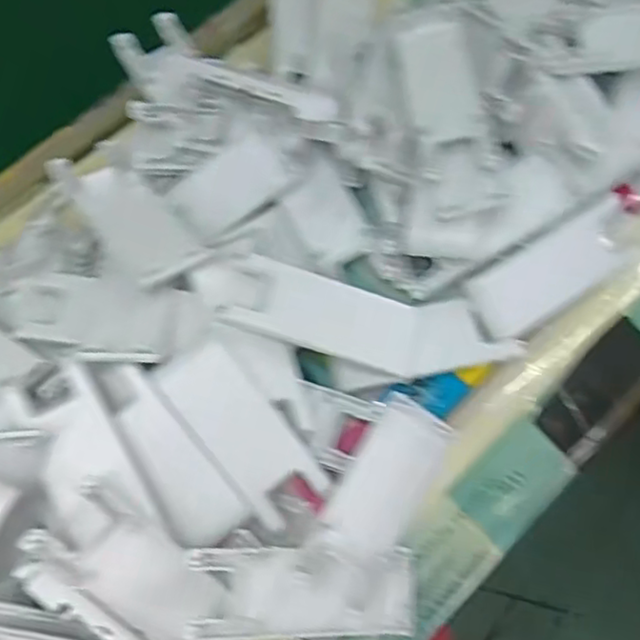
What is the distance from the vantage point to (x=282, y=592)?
0.313m

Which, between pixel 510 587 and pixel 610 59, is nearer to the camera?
pixel 610 59

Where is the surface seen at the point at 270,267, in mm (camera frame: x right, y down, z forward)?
(-26, -28, 354)

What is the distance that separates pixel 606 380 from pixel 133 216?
10.75 inches

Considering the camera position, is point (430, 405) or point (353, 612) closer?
point (353, 612)

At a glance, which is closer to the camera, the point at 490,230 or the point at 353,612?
the point at 353,612

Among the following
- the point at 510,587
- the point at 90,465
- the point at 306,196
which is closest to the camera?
the point at 90,465

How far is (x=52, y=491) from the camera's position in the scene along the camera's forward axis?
30.6cm

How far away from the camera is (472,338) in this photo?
14.24 inches

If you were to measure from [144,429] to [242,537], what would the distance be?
0.071m

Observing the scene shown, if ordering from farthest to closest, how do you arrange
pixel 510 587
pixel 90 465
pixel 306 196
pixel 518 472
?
pixel 510 587
pixel 306 196
pixel 518 472
pixel 90 465

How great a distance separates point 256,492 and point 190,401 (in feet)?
0.181

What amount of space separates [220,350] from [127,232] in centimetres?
9.1

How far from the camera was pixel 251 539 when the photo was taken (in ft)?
1.079

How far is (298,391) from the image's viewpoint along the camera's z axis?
0.343 m

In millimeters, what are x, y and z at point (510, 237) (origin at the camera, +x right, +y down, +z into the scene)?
(103, -44, 365)

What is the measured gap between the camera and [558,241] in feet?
1.204

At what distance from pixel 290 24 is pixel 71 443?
265mm

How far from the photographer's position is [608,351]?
0.375 metres

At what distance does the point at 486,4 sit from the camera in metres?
0.390

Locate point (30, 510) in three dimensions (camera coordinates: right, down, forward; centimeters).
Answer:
(-13.0, 8.6, 30.5)

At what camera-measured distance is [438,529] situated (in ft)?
1.101

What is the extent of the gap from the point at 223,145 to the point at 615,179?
0.715ft
